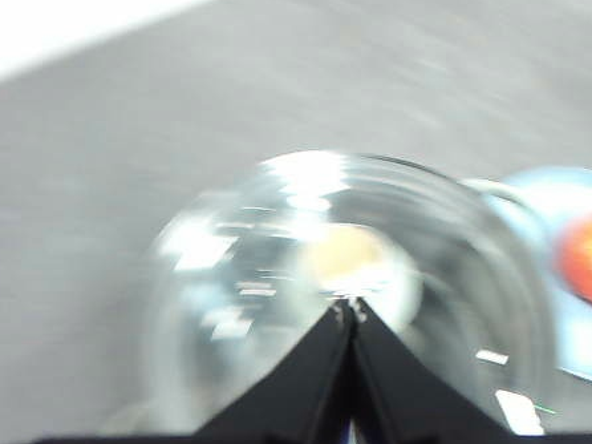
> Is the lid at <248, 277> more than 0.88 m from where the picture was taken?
nope
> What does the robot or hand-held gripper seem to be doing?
Handling a clear, round lid-like object.
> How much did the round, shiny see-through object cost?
Can't tell from the photo.
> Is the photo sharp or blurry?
Blurry.
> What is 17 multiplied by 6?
17 multiplied by 6 is 102.
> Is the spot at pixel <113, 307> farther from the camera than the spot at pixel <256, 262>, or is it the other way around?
The more distant is the spot at pixel <113, 307>.
